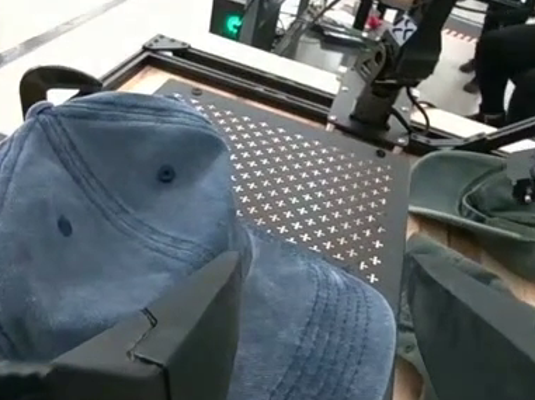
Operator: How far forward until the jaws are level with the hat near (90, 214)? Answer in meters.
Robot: 0.092 meters
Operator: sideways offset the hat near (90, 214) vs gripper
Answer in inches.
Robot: left 3.8 inches
